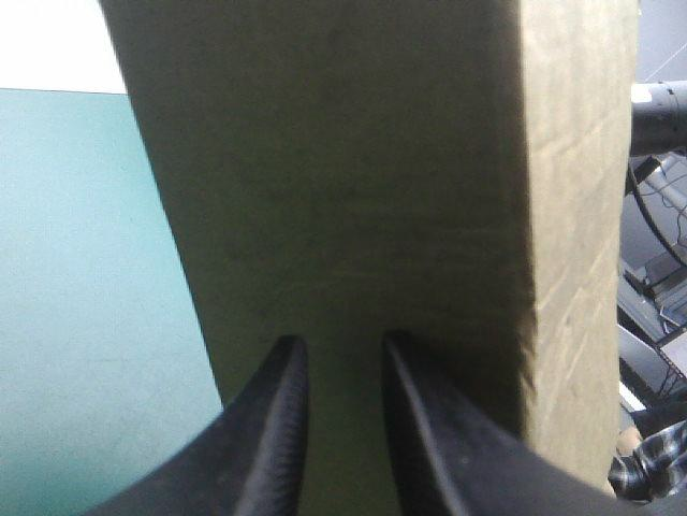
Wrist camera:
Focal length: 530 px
lateral and vertical TCP move to the board at (354, 161) - Right by 1 mm; up by 48 mm
